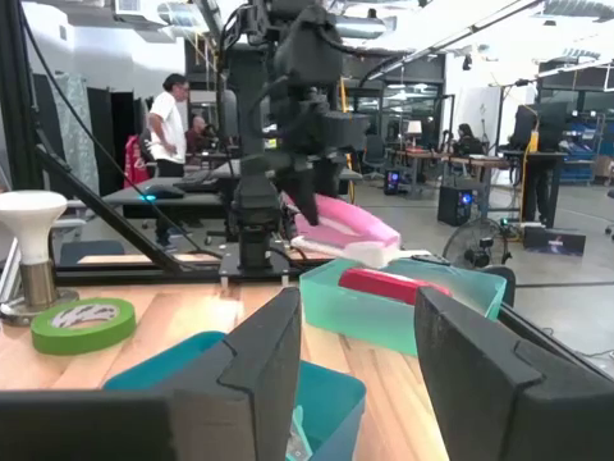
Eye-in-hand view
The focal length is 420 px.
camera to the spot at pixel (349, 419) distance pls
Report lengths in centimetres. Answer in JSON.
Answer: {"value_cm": 29.5}
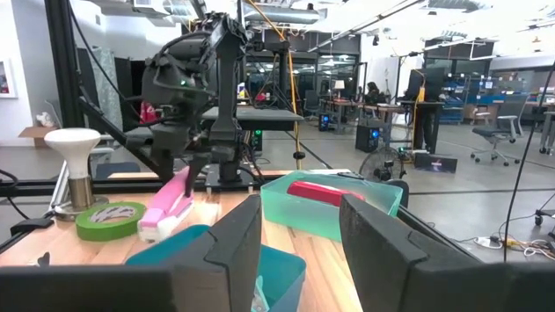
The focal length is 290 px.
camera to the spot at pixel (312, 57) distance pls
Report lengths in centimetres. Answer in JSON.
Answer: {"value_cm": 548.9}
